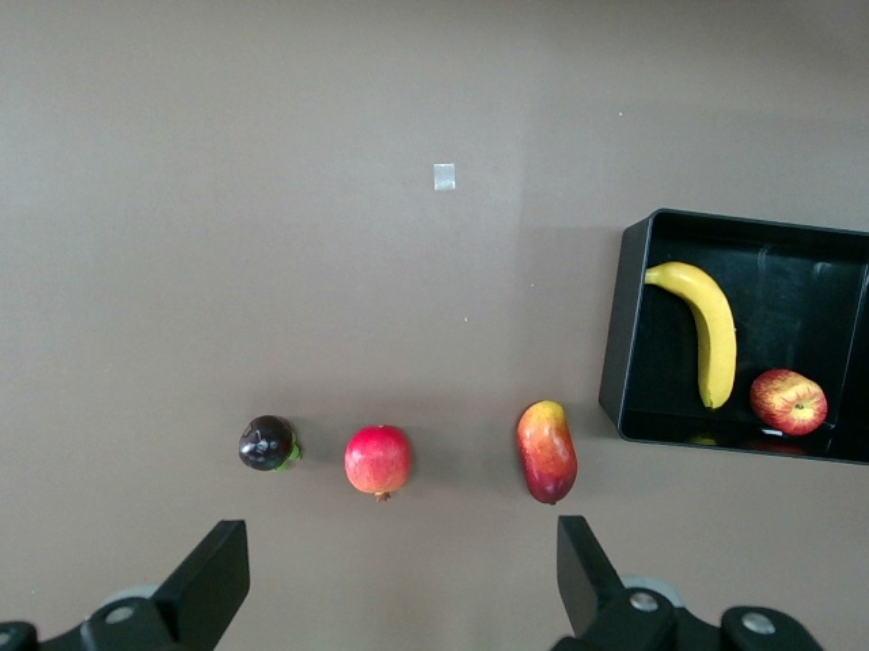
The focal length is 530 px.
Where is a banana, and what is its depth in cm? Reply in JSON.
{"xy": [683, 278], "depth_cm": 59.0}
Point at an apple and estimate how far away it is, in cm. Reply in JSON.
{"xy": [789, 400], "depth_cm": 58.7}
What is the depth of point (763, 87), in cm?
60.1
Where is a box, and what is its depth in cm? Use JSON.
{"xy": [792, 278], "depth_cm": 62.9}
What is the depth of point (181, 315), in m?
0.626
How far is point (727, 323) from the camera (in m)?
0.593
